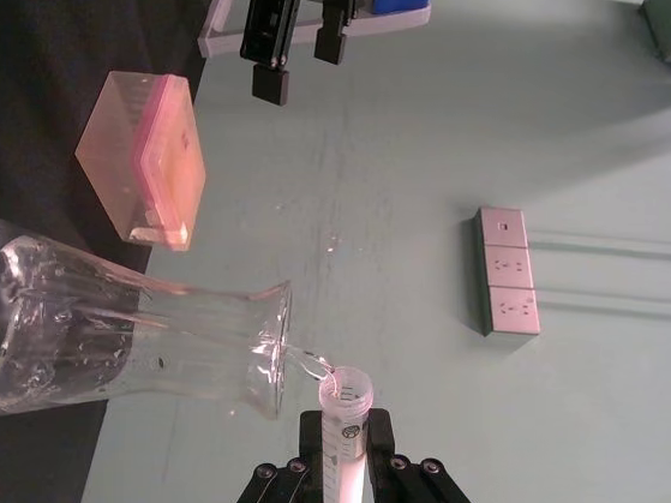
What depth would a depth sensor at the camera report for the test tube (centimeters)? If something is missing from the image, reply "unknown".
15.0 centimeters.

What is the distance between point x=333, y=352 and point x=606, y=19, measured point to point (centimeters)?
120.9 centimeters.

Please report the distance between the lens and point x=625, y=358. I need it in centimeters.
84.8 centimeters.

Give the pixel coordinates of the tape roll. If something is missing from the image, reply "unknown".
unknown

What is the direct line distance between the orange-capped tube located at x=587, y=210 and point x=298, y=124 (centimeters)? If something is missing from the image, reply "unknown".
unknown

